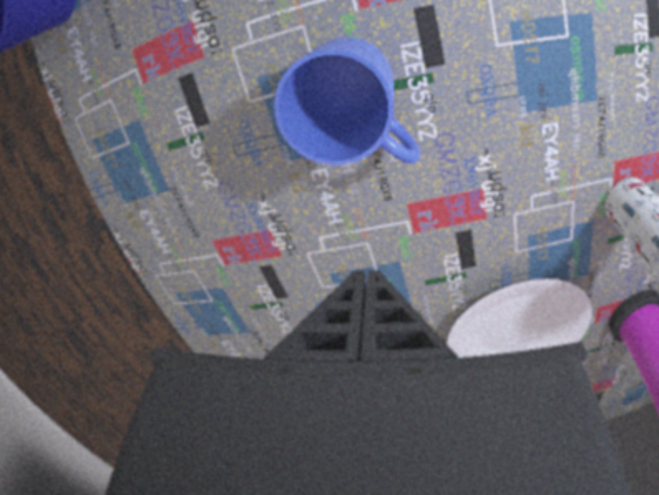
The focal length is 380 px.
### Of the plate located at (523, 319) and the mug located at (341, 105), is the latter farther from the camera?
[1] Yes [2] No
[2]

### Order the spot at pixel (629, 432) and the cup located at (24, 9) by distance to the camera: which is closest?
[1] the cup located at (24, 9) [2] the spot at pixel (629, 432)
[1]

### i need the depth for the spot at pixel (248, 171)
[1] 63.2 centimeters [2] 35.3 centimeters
[2]

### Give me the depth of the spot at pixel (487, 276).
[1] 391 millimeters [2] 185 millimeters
[1]

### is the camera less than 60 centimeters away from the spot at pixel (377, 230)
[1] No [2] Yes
[2]

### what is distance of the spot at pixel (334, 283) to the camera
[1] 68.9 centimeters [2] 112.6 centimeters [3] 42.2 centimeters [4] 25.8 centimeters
[3]

